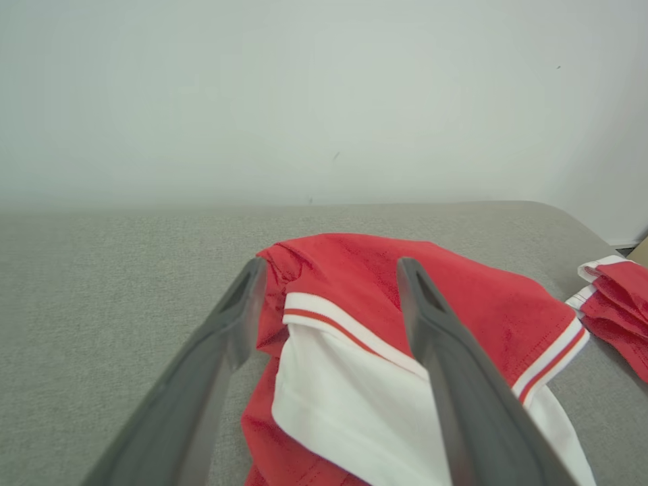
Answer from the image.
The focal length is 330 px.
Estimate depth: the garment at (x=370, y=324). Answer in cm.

about 17.6 centimetres

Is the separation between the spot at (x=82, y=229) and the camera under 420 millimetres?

yes

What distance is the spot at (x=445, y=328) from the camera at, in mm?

about 74 millimetres

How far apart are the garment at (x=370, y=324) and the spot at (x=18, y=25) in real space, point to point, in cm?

about 43.5 centimetres

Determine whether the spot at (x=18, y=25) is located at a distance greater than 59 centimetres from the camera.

no

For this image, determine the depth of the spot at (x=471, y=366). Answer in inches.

about 2.6 inches

